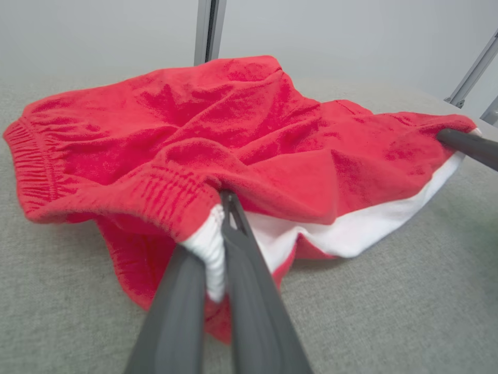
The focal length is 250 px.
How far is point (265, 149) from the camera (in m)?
0.185
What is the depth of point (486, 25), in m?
0.832
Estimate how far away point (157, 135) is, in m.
0.190
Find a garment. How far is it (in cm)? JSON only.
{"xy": [132, 147], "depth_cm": 18.0}
